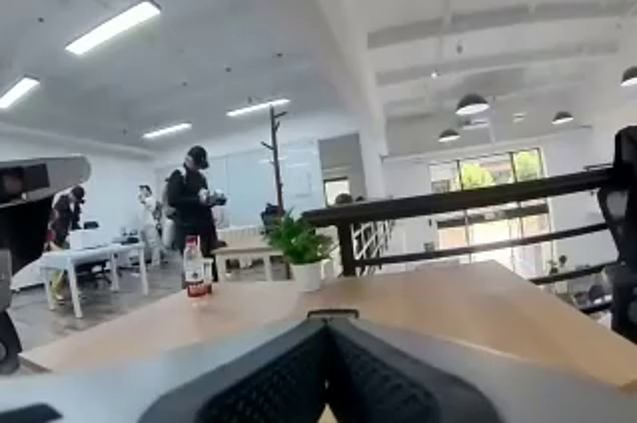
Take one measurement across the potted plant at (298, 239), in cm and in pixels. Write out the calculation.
Real span ≈ 21.9 cm
Endpoints: (282, 216), (320, 269)
Span in pixels = √((320 - 282)² + (269 - 216)²) = 65 px
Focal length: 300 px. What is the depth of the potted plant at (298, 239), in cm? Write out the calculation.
Distance = focal length · real span / span in pixels = 300 · 21.9 / 65 = 101.1 cm
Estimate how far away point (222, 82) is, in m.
6.083
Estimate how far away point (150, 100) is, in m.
6.355
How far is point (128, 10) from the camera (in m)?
2.193
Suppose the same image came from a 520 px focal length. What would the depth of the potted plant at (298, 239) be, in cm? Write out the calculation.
Distance = focal length · real span / span in pixels = 520 · 21.9 / 65 = 175.2 cm
